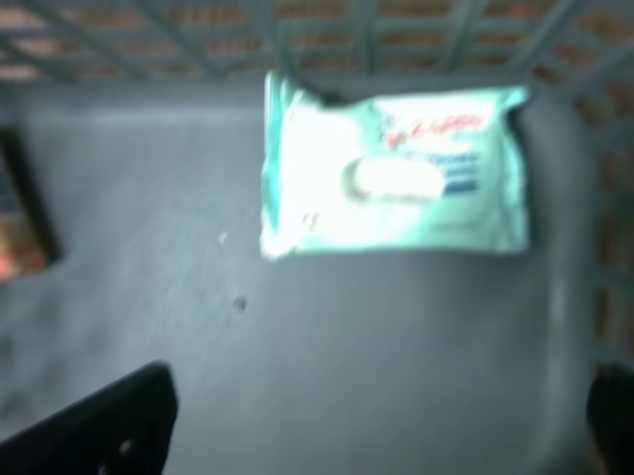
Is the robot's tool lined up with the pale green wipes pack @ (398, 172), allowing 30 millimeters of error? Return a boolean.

true

